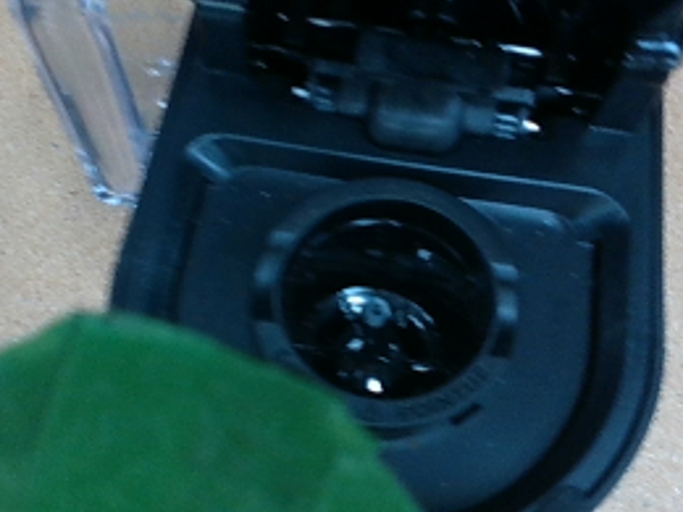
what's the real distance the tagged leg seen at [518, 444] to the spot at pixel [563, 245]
Not in this picture
From the viewpoint of this shot, is the empty round chamber seen at [387, 316] under 4 in away? (Y/N)
N
What's the depth of the spot at pixel [324, 164] in this frame?
7.6 in
